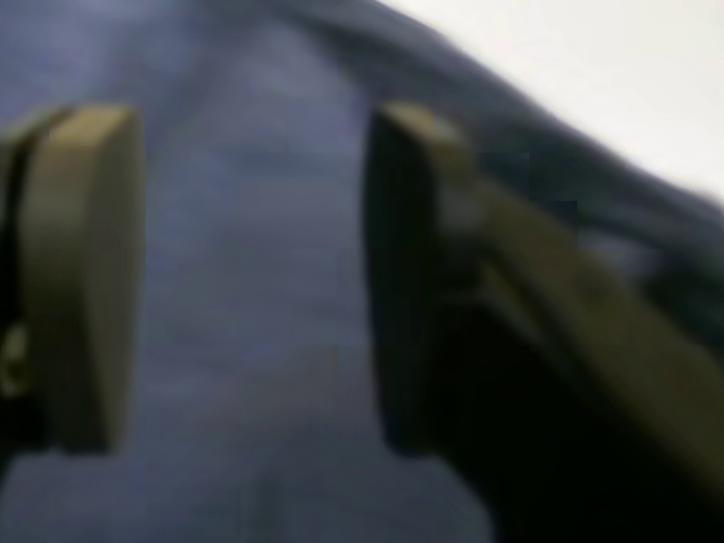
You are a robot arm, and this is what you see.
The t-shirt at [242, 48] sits 26.1 cm from the camera.
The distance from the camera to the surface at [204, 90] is 25.5 cm.
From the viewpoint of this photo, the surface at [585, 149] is 27.3 cm away.
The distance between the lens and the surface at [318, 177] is 25.2 cm.
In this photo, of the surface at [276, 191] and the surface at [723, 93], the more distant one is the surface at [723, 93].
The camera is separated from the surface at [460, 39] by 27.9 cm.
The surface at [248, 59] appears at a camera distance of 26.1 cm.
